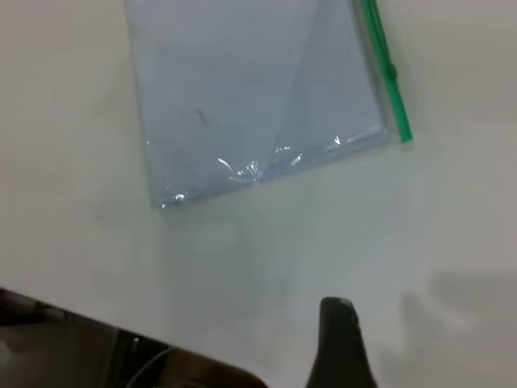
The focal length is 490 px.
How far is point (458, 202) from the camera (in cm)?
38.0
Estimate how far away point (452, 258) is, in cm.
37.4
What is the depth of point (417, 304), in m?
0.38
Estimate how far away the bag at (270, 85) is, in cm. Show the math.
Real size: about 21.7 cm
Opposite edges: (140, 104), (368, 72)
Size in pixels = sqrt((368 - 140)^2 + (104 - 72)^2) = 230 px
Distance from the camera = focal length * real size / size in pixels = 490 * 21.7 / 230 = 46.2 cm
